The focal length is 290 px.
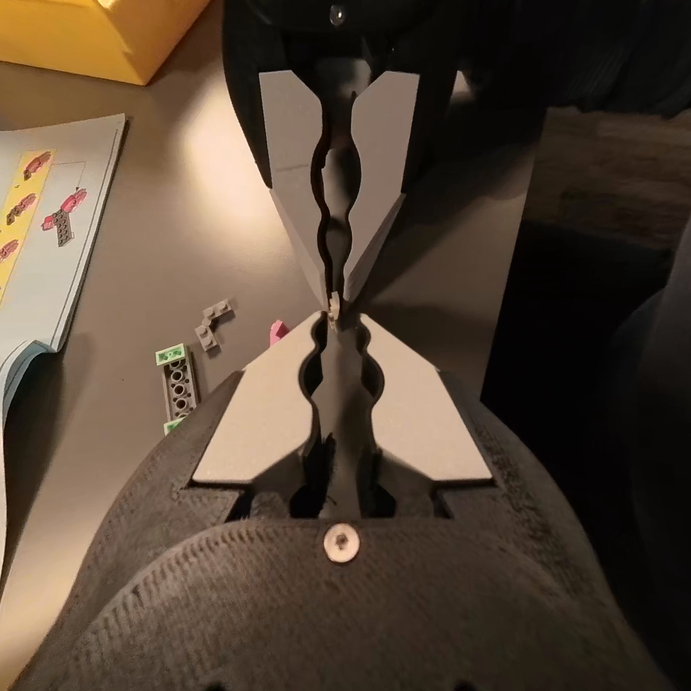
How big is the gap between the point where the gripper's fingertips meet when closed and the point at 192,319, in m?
0.095

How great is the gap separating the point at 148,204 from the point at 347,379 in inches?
7.44

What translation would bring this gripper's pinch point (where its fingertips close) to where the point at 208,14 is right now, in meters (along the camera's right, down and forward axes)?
(-0.125, -0.288, 0.114)

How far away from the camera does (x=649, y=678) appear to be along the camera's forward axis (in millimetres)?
40

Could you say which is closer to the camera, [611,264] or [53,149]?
[53,149]

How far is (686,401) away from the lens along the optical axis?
135mm

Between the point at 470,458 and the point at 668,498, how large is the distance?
145 millimetres

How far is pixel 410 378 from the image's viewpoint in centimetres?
9.3

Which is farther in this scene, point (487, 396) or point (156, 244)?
point (487, 396)

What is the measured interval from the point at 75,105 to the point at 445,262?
334 mm

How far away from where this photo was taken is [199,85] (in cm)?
23.7

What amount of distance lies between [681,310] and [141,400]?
11.41 inches

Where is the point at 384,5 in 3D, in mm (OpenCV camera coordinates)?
(14, -120, 103)

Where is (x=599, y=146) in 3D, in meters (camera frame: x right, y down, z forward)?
(0.890, -0.698, 1.016)

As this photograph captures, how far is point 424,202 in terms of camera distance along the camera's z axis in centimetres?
18.3

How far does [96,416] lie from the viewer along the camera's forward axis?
0.161 meters

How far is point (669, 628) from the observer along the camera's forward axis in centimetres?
13.6

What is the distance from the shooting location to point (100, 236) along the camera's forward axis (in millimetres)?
200

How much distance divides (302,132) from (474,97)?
0.520 feet

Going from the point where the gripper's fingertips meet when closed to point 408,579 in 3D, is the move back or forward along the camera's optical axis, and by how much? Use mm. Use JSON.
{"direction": "back", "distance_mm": 106}

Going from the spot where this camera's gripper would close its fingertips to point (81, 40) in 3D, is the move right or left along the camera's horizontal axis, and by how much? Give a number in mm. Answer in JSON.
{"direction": "left", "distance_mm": 199}

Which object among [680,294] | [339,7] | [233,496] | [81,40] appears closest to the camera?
[233,496]

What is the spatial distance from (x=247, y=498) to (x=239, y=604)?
2.0 centimetres

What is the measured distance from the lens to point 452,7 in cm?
10.4

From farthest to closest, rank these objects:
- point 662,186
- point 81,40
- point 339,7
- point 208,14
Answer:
1. point 662,186
2. point 208,14
3. point 81,40
4. point 339,7

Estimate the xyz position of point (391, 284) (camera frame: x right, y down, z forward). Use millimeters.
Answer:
(27, -35, 169)

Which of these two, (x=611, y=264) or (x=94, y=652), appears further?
(x=611, y=264)
